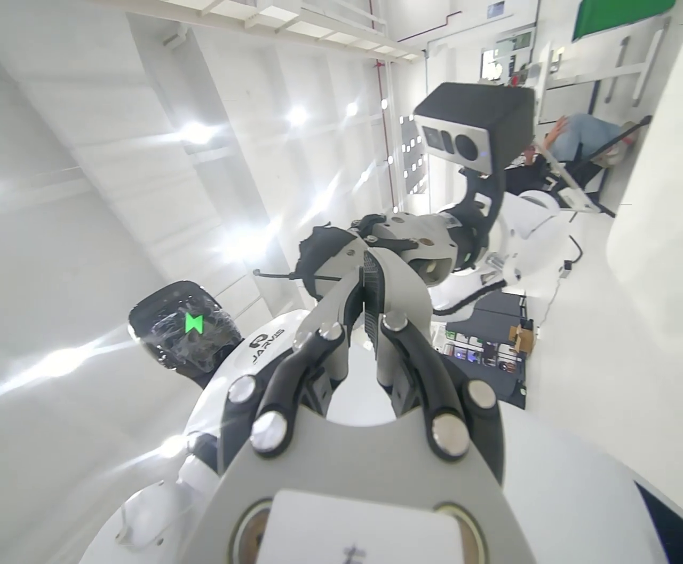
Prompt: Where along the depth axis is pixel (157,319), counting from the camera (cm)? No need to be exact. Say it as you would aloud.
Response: Fifty-one centimetres

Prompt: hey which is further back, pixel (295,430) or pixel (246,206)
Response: Pixel (246,206)

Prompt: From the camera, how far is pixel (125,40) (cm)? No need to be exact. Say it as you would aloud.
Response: Two hundred sixty-eight centimetres

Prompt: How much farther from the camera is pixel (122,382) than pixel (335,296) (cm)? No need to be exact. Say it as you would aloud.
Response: Two hundred ninety-six centimetres

